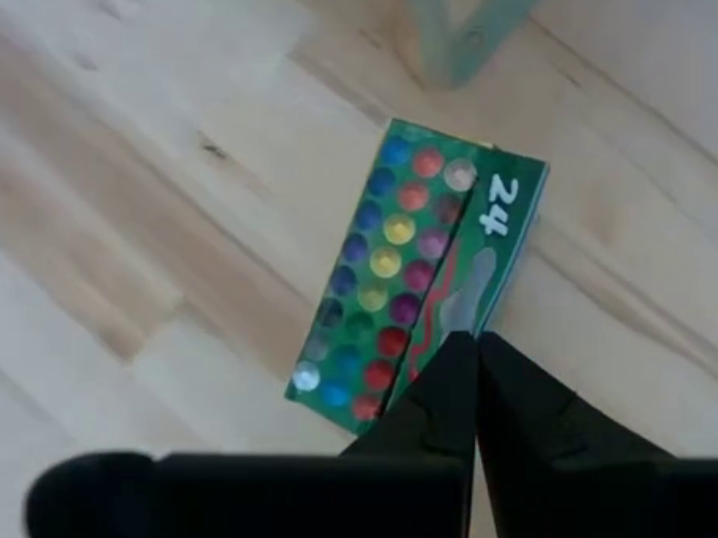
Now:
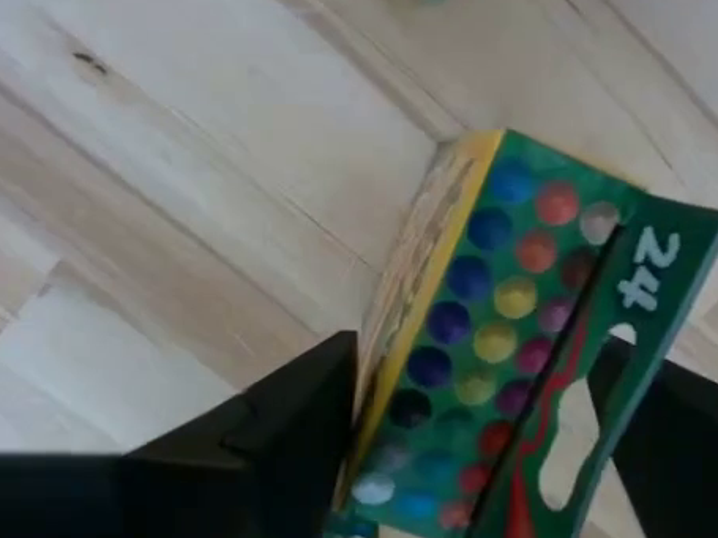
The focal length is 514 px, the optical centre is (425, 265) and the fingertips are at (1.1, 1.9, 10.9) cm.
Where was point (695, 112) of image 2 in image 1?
[693, 155]
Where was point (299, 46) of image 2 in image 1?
[357, 130]
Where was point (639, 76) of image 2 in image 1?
[638, 130]
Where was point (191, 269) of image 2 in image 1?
[276, 303]
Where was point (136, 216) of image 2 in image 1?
[236, 261]
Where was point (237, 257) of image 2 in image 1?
[309, 294]
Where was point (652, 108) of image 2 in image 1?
[652, 154]
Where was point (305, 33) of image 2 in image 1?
[362, 121]
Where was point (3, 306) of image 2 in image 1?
[141, 330]
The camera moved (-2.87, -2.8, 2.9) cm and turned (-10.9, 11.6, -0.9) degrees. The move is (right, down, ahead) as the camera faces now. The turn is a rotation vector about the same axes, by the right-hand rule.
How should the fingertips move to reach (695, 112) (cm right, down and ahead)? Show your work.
Same point in image 1: (693, 155)
Lens distortion: small
Without the rotation = (693, 155) rotated by (10.9, -11.6, 0.9) degrees = (585, 64)
Parallax in x = 585 - 695 = -110 px
Pixels from centre = 585 - 425 = 160 px
Depth = (focal length * move right - pixels from centre * move ahead) / parallax = (514 * (-2.87) - 160 * 2.9) / (-110) = (-1475.18 - 464) / (-110) = -1939.18 / (-110) = 17.6 cm
Right of the camera = (x - centre x) * depth / focal length = (695 - 425) * 17.6 / 514 = 9.2 cm
Down from the camera = (y - centre y) * depth / focal length = (112 - 265) * 17.6 / 514 = -5.2 cm
Offset = (right, down, depth) - fingertips = (9.2, -5.2, 17.6) - (1.1, 1.9, 10.9) = (8.1, -7.1, 6.7) cm
Between the fingers? no
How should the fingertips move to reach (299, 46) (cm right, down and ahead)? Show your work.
Same point in image 1: (357, 130)
Lens distortion: small
Without the rotation = (357, 130) rotated by (10.9, -11.6, 0.9) degrees = (240, 6)
Parallax in x = 240 - 299 = -59 px
Pixels from centre = 240 - 425 = -185 px
Depth = (focal length * move right - pixels from centre * move ahead) / parallax = (514 * (-2.87) - (-185) * 2.9) / (-59) = (-1475.18 - (-536.5)) / (-59) = -938.68 / (-59) = 15.9 cm
Right of the camera = (x - centre x) * depth / focal length = (299 - 425) * 15.9 / 514 = -3.9 cm
Down from the camera = (y - centre y) * depth / focal length = (46 - 265) * 15.9 / 514 = -6.8 cm
Offset = (right, down, depth) - fingertips = (-3.9, -6.8, 15.9) - (1.1, 1.9, 10.9) = (-5.0, -8.7, 5.0) cm
Between the fingers? no
